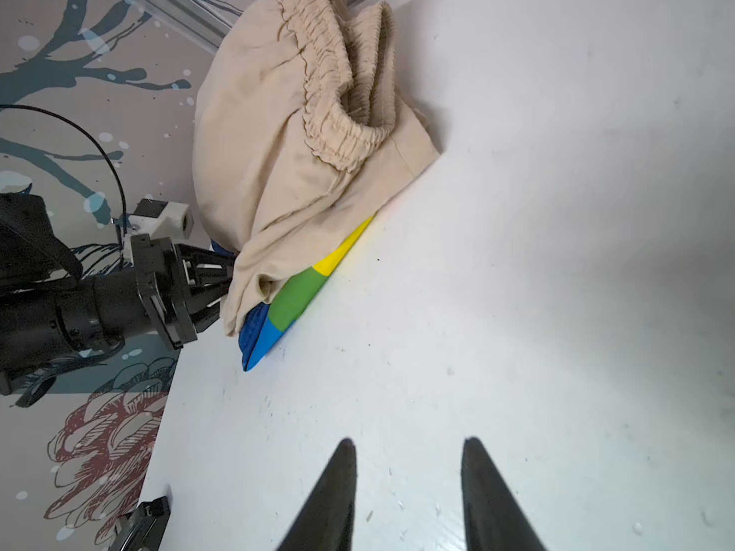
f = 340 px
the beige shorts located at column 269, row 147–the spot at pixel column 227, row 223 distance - 10.2cm
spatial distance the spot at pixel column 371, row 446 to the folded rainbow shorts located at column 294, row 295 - 13.9cm
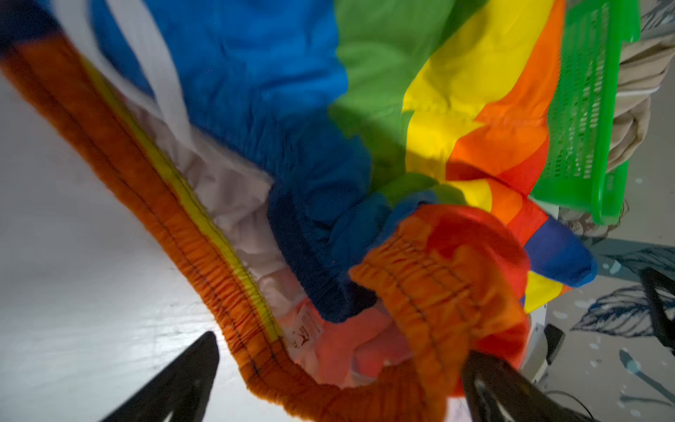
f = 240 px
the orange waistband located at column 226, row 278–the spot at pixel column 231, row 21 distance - 12.9cm
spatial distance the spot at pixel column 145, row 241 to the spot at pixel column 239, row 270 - 5.0cm
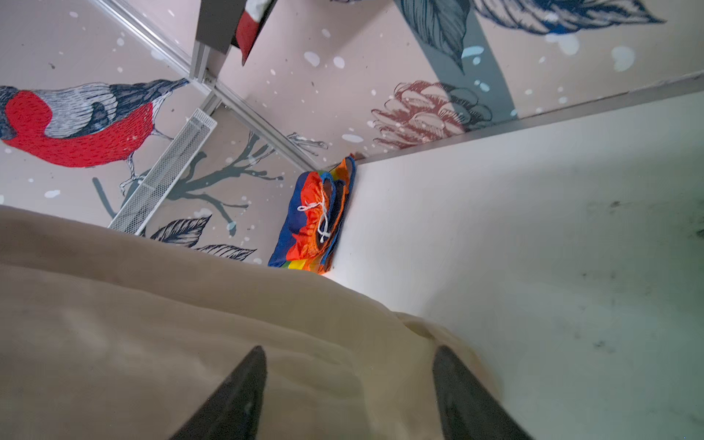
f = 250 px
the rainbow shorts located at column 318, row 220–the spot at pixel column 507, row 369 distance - 43.3cm
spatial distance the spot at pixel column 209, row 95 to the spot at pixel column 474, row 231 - 73.6cm
